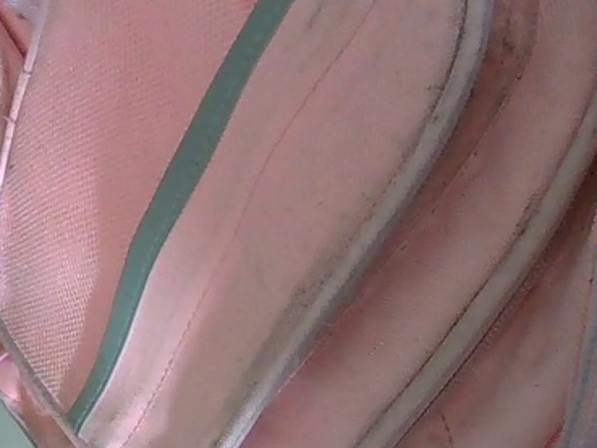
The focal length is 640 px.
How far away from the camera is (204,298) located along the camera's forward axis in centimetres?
17.6

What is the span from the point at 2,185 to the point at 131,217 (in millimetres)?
73

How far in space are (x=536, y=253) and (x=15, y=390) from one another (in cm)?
25.9

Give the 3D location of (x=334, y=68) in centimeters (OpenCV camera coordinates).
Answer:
(0.8, -3.6, 15.1)

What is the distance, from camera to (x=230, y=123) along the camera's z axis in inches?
6.52

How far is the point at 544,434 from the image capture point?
5.73 inches

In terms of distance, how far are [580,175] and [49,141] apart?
0.161 meters

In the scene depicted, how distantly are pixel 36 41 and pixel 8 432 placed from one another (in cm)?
23.9

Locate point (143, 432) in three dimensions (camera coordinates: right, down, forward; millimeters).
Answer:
(-50, 68, 199)

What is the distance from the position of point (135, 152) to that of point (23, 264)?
0.079 m

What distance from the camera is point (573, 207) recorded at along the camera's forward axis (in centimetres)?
14.7

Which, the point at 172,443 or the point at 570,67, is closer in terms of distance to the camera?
the point at 570,67

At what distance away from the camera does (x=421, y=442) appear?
0.166m

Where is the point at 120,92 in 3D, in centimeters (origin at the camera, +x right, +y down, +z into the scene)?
(-5.5, -4.0, 19.3)

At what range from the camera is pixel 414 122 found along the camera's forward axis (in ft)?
0.463

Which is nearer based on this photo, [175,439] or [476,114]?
[476,114]

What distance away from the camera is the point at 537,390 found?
0.483 feet

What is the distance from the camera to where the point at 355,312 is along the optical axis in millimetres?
163

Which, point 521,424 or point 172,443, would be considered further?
point 172,443

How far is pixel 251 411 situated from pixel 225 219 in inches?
2.05

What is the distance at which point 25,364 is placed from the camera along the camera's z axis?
236 mm
